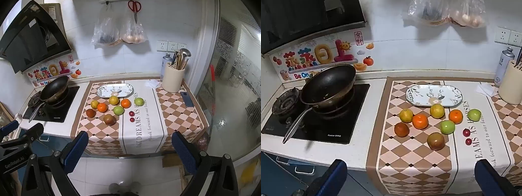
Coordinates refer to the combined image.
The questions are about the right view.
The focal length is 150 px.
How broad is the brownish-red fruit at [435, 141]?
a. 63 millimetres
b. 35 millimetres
a

